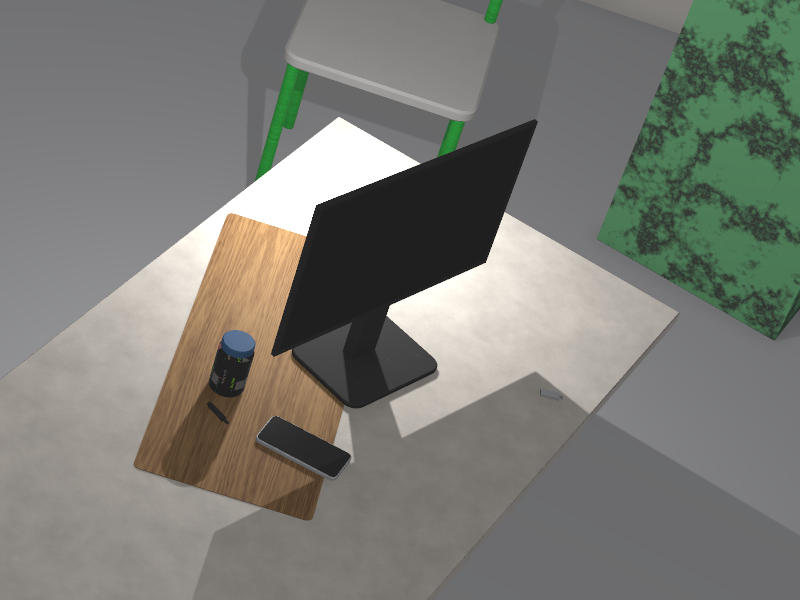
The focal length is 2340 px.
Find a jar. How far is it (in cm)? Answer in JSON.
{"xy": [232, 363], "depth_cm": 378.0}
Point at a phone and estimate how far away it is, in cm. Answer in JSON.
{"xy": [303, 448], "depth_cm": 378.0}
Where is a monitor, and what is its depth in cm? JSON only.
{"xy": [393, 263], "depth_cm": 383.7}
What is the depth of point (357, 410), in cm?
389.7
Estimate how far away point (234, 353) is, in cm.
377.0
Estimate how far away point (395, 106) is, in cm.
583.5
